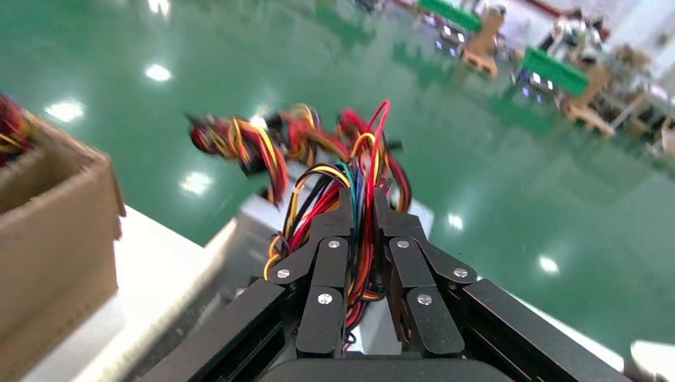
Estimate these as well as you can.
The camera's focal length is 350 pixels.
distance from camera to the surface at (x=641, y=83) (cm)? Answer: approx. 371.1 cm
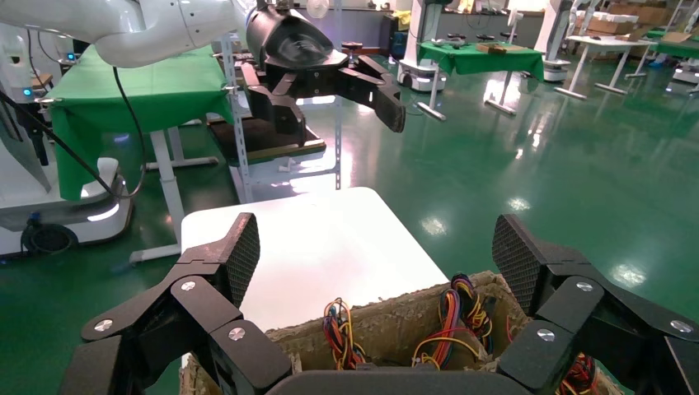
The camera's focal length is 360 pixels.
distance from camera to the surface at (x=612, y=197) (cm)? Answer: approx. 217.3 cm
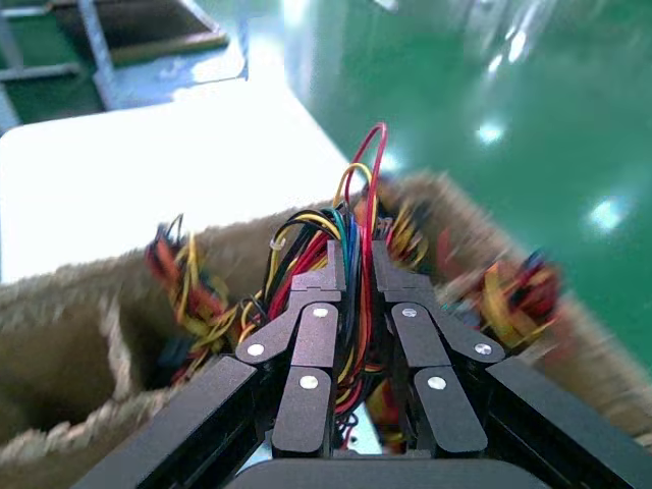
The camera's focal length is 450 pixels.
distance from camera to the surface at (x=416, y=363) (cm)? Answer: approx. 9.4 cm
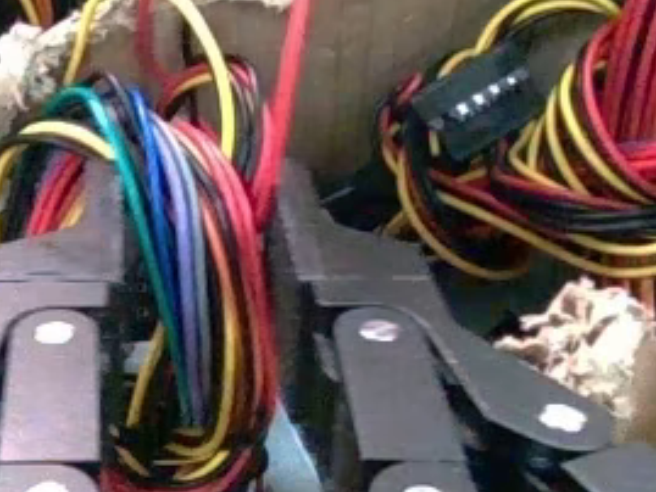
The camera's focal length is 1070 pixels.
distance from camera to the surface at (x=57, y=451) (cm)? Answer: approx. 8.9 cm
